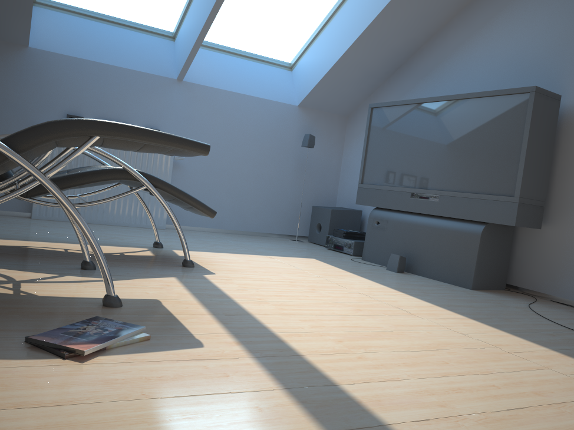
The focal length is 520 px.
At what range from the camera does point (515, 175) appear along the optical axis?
11.7 feet

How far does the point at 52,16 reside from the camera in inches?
192

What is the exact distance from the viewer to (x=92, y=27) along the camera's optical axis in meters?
5.04

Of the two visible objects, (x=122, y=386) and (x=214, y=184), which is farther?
(x=214, y=184)

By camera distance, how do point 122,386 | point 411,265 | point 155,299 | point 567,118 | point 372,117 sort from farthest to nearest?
point 372,117
point 411,265
point 567,118
point 155,299
point 122,386

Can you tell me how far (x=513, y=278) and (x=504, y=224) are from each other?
607mm

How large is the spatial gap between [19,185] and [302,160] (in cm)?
401

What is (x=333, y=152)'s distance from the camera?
617 centimetres

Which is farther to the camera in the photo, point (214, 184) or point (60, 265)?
point (214, 184)

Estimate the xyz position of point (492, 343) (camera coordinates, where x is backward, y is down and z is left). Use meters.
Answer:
(-2.22, 0.55, -0.88)

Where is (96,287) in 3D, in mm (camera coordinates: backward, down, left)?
(-2335, 322, 846)

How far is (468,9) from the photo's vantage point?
465 centimetres

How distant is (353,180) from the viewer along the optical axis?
598 centimetres

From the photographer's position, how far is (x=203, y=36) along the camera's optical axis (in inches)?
186

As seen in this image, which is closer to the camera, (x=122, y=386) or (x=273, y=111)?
(x=122, y=386)

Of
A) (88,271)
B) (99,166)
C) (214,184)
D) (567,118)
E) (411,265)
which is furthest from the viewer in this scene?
(214,184)

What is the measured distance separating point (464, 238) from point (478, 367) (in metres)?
2.12

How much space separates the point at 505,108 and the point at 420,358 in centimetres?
246

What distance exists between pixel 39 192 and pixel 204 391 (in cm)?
194

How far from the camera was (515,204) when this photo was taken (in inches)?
139

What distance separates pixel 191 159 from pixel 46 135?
3.50 meters

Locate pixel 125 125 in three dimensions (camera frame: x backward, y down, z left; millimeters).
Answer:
(-2057, -352, 631)

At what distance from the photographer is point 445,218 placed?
159 inches
